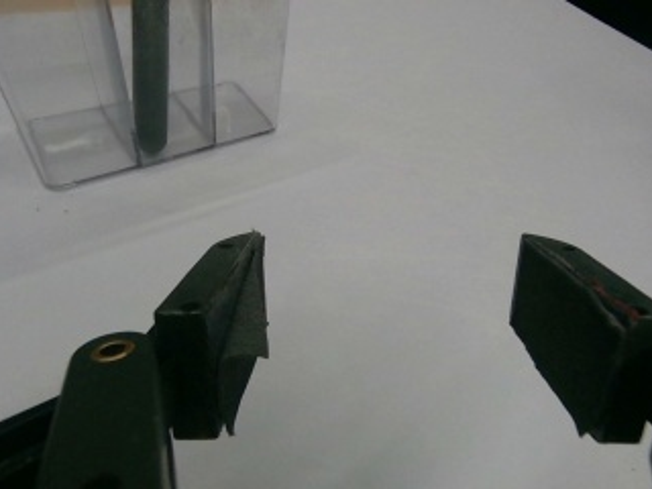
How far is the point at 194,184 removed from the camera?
0.770 ft

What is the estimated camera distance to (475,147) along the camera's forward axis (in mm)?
299

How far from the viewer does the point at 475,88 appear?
0.355 metres

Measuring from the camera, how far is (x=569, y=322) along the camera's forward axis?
79 millimetres

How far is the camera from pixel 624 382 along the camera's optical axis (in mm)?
68

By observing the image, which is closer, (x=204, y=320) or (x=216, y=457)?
(x=204, y=320)

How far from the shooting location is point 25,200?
21.0 cm

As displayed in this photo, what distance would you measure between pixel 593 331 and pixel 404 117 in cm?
25.9

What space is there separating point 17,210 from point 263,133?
0.433 feet

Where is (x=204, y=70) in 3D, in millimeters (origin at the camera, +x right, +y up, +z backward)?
(-57, 83, -213)

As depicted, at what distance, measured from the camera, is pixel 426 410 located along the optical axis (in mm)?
174

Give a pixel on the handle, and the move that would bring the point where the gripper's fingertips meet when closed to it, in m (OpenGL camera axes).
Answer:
(151, 70), offset (-0.092, 0.085, -0.086)

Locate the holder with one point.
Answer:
(68, 100)

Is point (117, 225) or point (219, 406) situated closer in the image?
point (219, 406)

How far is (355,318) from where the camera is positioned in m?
0.197

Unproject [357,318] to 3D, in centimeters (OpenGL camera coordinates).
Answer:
(1.4, -3.3, -19.7)

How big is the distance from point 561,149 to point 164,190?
273 mm

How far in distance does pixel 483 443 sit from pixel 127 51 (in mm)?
215

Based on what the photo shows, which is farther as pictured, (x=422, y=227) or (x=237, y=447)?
(x=422, y=227)
